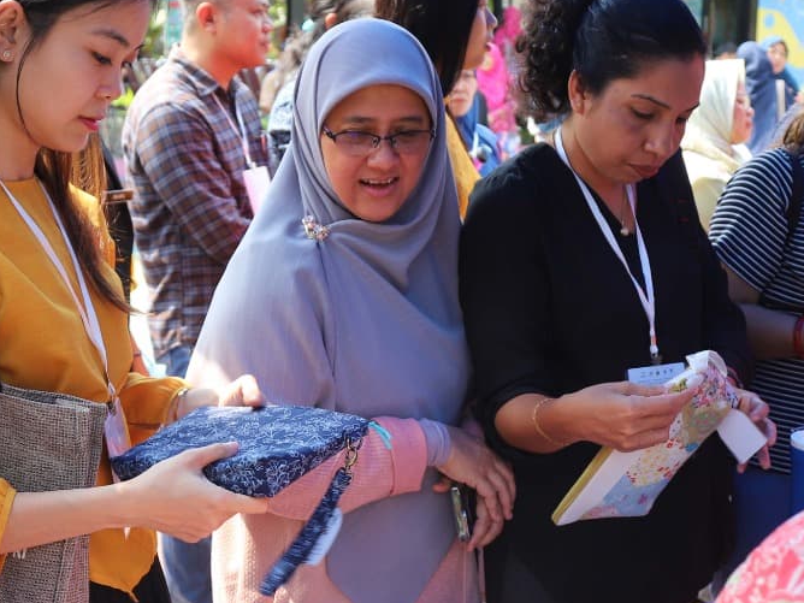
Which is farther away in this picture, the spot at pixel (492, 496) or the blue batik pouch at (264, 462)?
Of the two, the spot at pixel (492, 496) and the blue batik pouch at (264, 462), the farther is the spot at pixel (492, 496).
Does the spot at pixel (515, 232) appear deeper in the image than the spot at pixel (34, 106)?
yes
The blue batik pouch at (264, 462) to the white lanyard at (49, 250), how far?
As the crow flies, the blue batik pouch at (264, 462) to the white lanyard at (49, 250) is 1.2 feet.
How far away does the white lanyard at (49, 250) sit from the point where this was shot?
Relative to the camera, the white lanyard at (49, 250) sits at a depth of 5.4 feet.
